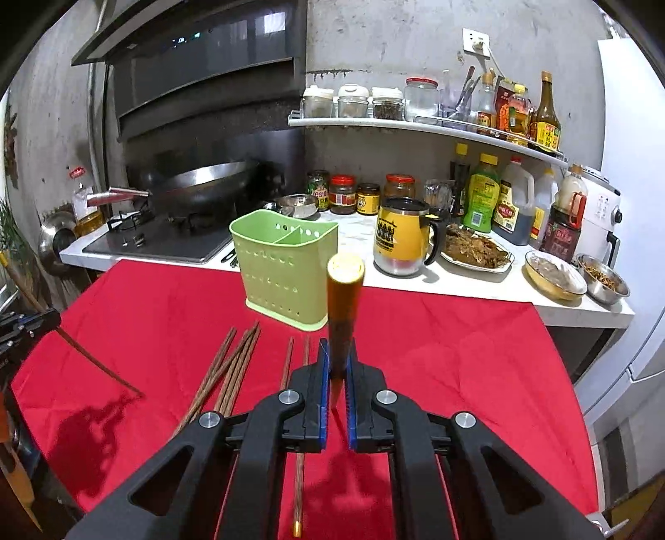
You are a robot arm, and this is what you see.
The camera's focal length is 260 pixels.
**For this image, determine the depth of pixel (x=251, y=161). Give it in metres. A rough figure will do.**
0.76 metres

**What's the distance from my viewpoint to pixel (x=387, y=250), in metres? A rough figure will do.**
0.44 metres

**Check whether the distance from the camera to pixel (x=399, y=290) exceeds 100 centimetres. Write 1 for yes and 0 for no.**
0

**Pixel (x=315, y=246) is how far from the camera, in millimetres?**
289 millimetres

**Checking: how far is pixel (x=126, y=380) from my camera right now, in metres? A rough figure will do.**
0.25 metres

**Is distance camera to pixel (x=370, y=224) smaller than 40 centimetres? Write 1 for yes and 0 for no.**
0

